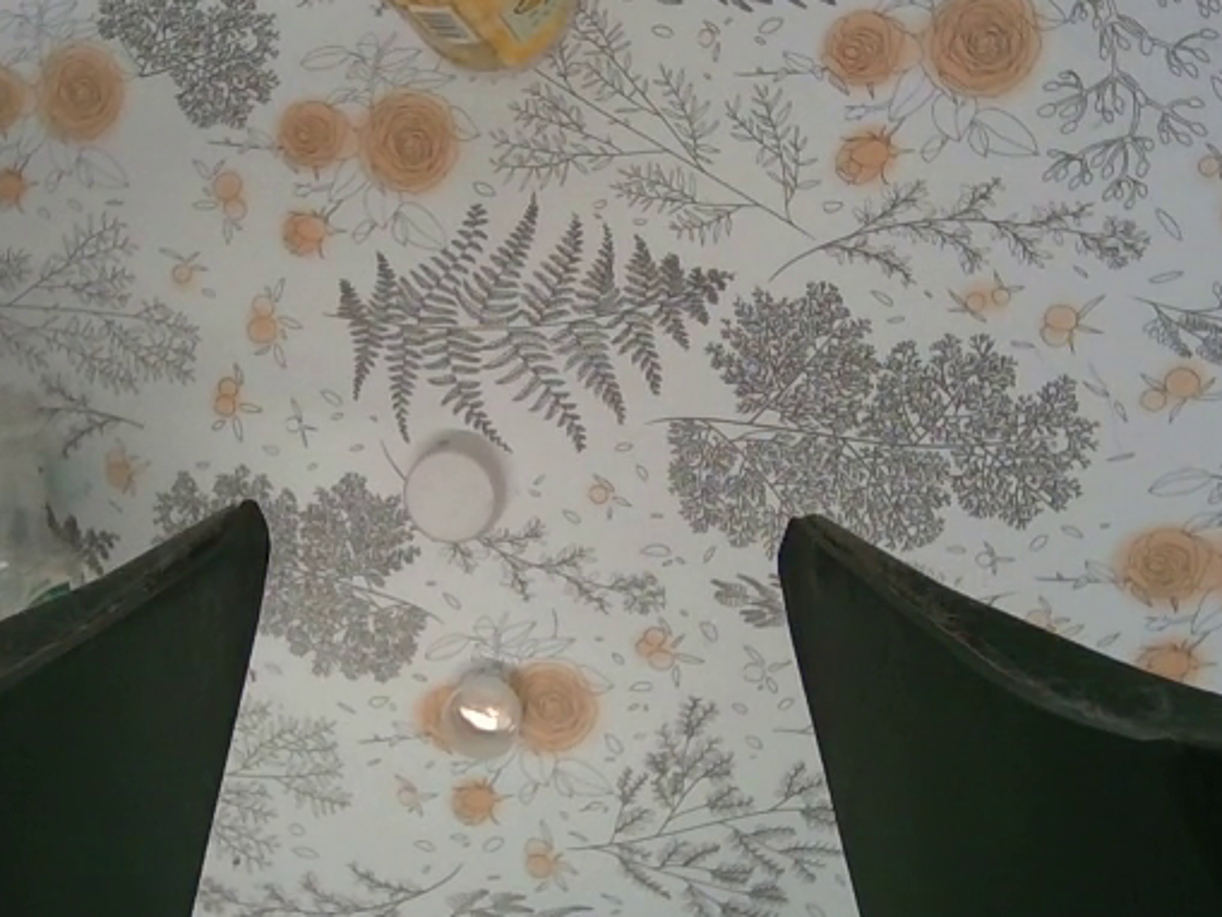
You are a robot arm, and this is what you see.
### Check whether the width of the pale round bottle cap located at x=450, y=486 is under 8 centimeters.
Yes.

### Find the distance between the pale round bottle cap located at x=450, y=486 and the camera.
37.5 centimeters.

